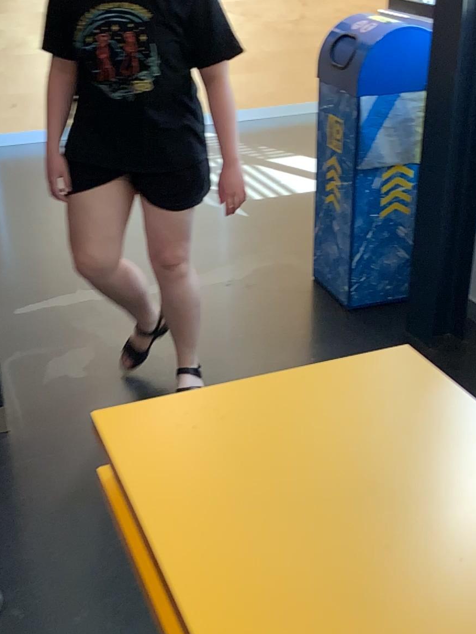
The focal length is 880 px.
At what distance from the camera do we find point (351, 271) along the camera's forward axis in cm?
349

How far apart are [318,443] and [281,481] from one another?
0.09m

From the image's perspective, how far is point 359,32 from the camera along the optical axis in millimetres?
3149

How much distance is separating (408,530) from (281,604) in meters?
0.18

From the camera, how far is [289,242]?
4165 millimetres

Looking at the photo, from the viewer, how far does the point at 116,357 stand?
314 centimetres

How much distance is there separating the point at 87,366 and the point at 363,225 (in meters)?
1.18

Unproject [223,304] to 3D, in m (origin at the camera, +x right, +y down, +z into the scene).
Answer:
(-0.06, -0.05, 3.56)

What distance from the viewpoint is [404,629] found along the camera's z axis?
0.84m

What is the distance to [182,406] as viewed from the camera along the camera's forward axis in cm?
120

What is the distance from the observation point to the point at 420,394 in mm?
1214

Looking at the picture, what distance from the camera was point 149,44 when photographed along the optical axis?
2361 millimetres

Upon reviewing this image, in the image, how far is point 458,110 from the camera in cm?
287

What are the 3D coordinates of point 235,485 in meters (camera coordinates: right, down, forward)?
(0.00, 0.20, 1.04)

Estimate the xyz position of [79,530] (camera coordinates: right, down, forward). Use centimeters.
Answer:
(-42, 56, 232)
